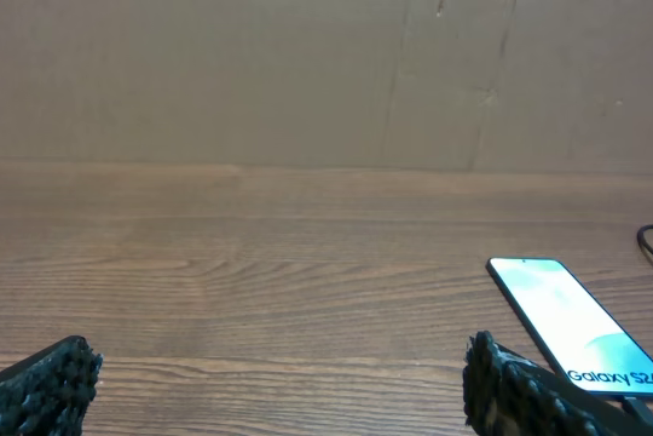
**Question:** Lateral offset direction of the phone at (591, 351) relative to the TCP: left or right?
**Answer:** Right!

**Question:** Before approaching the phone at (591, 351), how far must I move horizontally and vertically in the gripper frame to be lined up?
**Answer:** The gripper should go 9.4 inches right and 6.1 inches down.

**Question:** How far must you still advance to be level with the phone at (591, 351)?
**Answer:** Around 6.2 inches forward.

